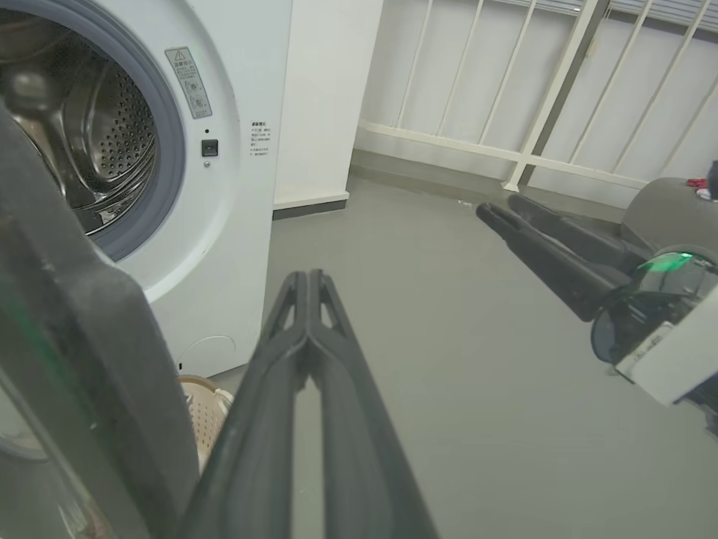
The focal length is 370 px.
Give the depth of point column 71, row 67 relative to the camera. Roughly 592 mm from the viewpoint.
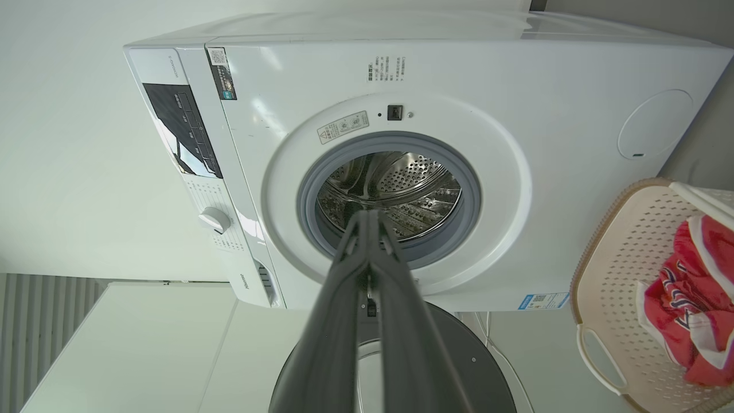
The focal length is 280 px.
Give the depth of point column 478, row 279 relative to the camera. Roughly 631 mm from the viewpoint.
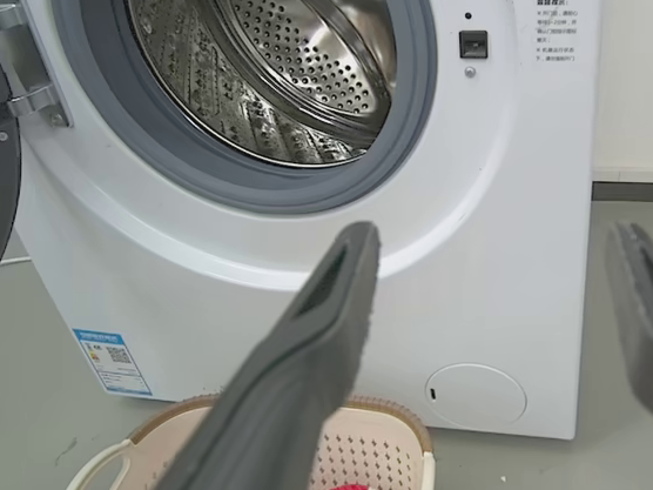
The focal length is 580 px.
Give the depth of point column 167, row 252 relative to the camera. Roughly 671 mm from the viewpoint.
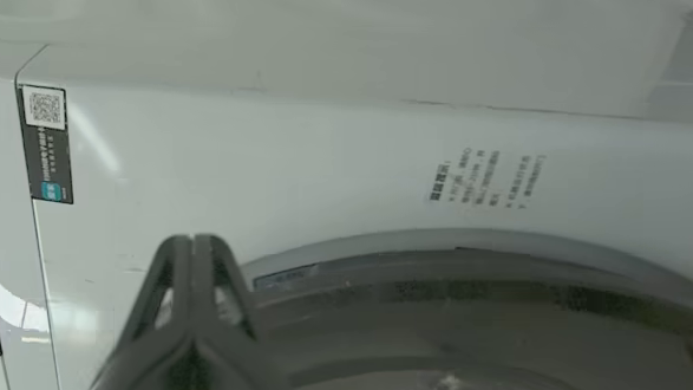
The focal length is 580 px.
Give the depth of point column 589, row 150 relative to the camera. Roughly 310 mm from the viewpoint.
